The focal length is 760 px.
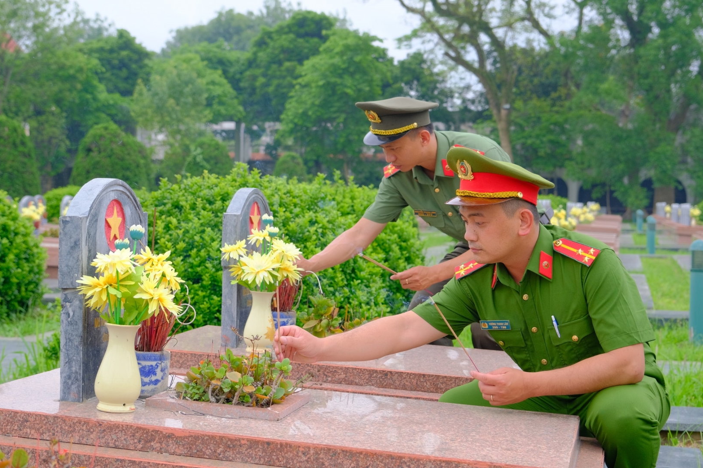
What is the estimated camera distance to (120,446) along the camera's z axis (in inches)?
107

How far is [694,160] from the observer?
1291 inches

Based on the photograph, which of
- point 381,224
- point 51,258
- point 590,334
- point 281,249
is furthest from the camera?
point 51,258

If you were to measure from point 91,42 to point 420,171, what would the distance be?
51.6 meters

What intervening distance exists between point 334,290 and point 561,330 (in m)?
2.60

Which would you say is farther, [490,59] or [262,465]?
[490,59]

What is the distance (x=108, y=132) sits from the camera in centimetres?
2369

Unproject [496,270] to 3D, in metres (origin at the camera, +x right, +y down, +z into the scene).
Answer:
(0.61, 0.15, 3.22)

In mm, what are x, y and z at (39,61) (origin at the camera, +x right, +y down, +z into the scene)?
(-16309, -9057, 39091)

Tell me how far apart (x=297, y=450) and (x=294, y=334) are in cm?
56

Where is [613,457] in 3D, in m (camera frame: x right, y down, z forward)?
(1.00, 0.85, 2.94)

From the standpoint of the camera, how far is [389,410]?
3.08m

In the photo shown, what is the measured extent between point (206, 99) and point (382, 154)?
40.5 ft

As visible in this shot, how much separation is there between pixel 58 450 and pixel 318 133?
41406 mm

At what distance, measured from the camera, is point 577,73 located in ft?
112

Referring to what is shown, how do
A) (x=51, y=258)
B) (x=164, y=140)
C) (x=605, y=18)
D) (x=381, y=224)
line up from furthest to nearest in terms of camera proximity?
(x=164, y=140) > (x=605, y=18) > (x=51, y=258) > (x=381, y=224)

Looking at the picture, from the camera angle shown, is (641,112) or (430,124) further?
(641,112)

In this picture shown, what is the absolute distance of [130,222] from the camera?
11.3 ft

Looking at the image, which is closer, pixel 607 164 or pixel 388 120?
pixel 388 120

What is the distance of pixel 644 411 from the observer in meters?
2.83

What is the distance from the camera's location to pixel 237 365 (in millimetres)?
3117

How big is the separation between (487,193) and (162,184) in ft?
12.0

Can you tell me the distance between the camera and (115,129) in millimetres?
24100
